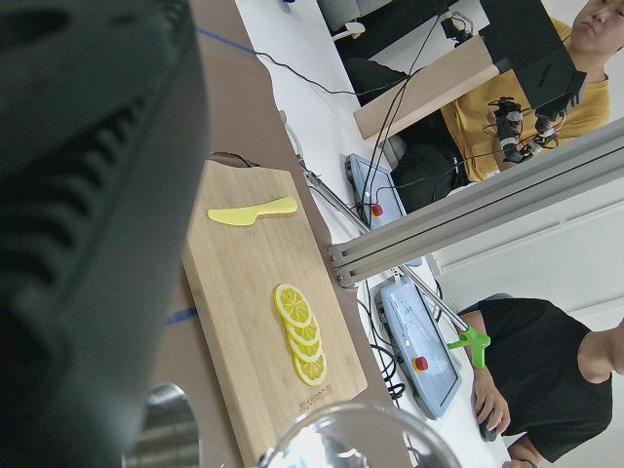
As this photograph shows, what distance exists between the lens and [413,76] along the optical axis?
1249 mm

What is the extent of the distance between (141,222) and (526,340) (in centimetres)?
151.2

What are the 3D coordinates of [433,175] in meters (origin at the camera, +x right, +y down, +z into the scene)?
(0.402, -0.189, 1.509)

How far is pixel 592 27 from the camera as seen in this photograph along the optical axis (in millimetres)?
1232

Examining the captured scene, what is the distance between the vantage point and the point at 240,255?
0.515 meters

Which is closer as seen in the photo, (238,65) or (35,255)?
(35,255)

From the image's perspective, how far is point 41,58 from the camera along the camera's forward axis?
95 millimetres

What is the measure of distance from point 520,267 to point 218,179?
86.36 inches

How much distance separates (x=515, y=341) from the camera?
4.648 ft

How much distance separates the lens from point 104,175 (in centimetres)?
10.0

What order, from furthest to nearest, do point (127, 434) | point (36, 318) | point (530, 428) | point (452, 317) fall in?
point (530, 428) > point (452, 317) > point (127, 434) > point (36, 318)

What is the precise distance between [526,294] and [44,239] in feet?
8.434

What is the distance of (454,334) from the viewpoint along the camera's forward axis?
1.299 meters

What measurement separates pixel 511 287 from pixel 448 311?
58.17 inches

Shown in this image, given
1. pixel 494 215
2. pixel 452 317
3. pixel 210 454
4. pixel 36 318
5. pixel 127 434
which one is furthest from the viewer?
pixel 452 317

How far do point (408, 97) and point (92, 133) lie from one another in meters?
1.255

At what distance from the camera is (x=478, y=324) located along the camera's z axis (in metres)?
1.457

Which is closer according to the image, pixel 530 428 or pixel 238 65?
pixel 238 65

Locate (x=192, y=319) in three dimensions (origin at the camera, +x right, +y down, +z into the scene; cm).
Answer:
(-12.0, 8.6, 44.8)

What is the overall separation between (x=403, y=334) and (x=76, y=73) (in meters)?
0.936

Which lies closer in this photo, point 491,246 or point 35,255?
point 35,255

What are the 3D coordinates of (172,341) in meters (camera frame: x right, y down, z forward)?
(-0.131, 0.102, 0.420)

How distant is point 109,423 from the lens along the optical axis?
0.105 m
